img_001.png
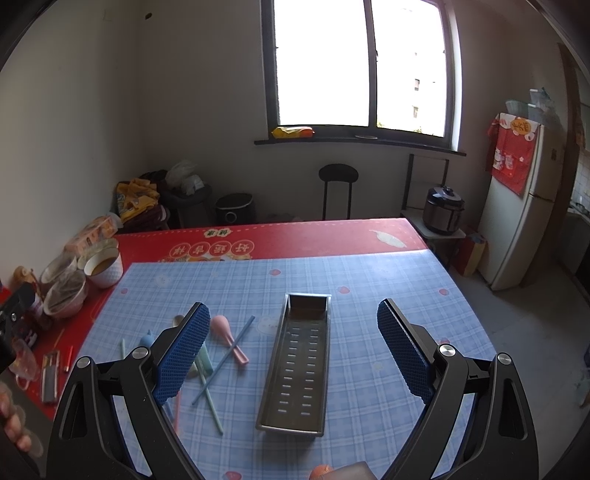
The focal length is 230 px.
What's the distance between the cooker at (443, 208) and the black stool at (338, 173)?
0.69 m
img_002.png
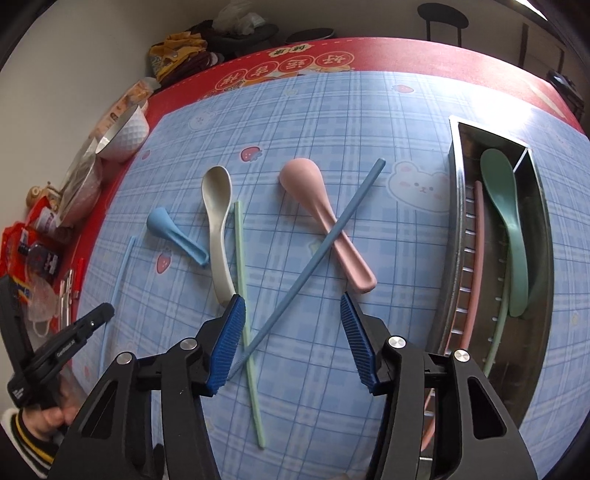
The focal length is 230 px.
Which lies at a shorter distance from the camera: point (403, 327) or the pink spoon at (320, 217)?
point (403, 327)
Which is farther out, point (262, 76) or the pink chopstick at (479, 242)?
point (262, 76)
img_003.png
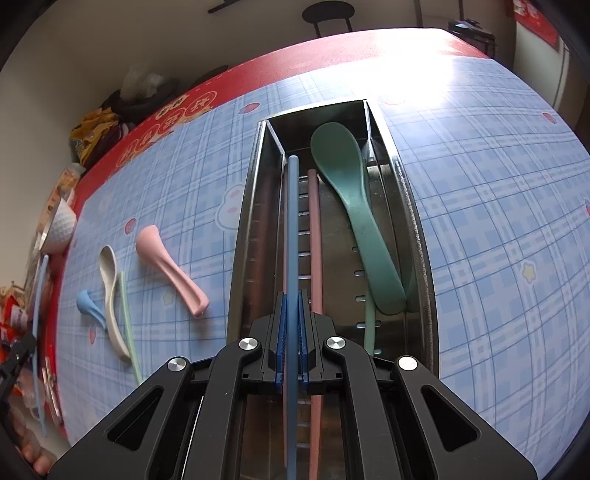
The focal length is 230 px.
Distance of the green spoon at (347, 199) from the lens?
0.14 m
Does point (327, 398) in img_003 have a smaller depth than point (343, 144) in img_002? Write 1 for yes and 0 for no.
1
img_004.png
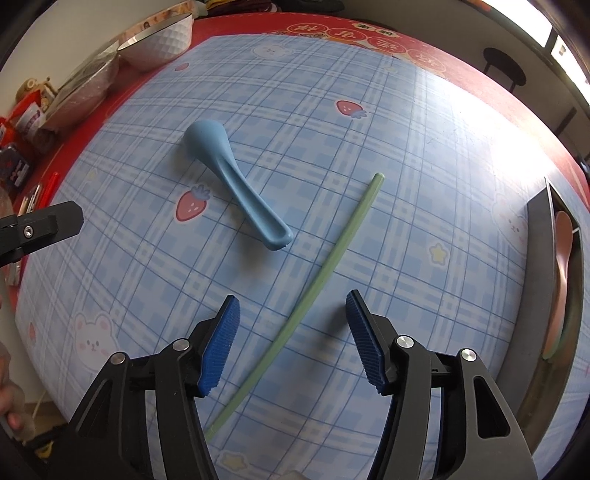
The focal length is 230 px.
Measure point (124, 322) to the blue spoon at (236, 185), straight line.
0.13 m
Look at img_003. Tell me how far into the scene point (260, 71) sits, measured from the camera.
0.32 m
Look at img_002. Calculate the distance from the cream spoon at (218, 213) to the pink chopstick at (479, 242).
0.23 m
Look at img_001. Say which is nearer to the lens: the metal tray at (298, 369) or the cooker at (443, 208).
the metal tray
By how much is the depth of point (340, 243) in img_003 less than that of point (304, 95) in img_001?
1.11 m
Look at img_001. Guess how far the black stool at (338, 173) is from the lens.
1.33 m
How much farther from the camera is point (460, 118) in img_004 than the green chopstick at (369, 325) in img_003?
0.06 m
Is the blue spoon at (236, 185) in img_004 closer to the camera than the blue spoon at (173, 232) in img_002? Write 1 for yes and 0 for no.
1
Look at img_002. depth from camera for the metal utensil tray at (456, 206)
0.12 m
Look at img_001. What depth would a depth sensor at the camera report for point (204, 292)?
0.53 m
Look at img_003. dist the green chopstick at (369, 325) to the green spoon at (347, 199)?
0.08 m
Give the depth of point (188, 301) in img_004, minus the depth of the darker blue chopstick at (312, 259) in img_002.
-0.04 m
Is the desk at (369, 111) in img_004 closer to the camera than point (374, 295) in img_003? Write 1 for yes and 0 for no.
0
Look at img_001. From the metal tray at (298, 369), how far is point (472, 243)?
1.75 m
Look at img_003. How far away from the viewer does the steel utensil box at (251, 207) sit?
0.13 m
